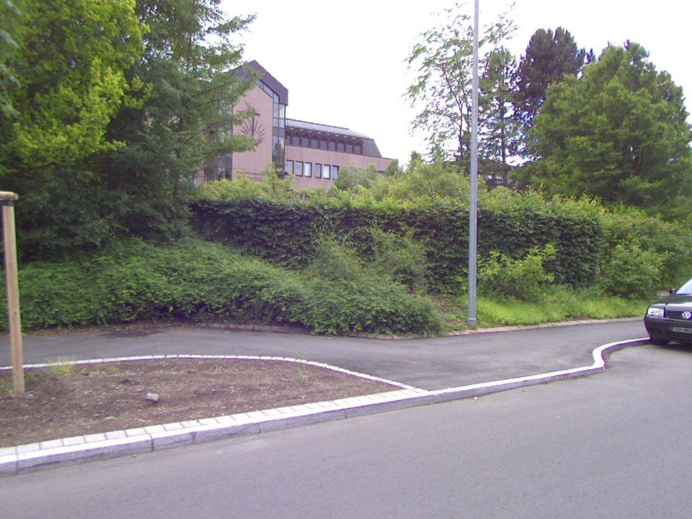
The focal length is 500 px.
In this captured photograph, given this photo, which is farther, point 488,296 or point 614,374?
point 488,296

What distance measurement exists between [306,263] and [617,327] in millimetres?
6564

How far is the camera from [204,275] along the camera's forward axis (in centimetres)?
946

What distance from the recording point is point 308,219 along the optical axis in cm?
1142

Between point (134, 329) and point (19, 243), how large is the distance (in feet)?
9.10

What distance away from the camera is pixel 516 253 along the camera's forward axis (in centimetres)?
1244

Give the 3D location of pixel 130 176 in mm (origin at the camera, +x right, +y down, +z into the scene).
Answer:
(-4756, -1746, 10699)

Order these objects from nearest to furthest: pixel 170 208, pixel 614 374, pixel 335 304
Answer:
1. pixel 614 374
2. pixel 335 304
3. pixel 170 208

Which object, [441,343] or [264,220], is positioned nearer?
[441,343]

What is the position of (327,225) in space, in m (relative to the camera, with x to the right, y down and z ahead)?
(-0.46, -0.78, 12.05)

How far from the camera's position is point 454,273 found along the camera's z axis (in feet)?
39.1

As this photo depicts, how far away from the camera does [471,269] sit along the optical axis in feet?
36.7

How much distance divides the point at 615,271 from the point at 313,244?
26.7 feet

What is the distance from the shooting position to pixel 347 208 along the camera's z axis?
38.0 ft

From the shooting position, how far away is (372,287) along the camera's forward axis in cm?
921

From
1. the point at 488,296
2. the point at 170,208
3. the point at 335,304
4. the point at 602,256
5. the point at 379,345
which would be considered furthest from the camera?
the point at 602,256

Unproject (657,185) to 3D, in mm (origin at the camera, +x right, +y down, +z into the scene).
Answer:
(14380, -3302, 24417)

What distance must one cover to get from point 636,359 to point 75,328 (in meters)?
8.92

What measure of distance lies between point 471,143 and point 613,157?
719 inches

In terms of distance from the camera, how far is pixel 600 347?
8928 millimetres

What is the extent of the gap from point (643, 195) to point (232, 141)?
2315 centimetres

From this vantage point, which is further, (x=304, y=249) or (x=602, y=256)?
(x=602, y=256)

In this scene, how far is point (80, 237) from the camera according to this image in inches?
348
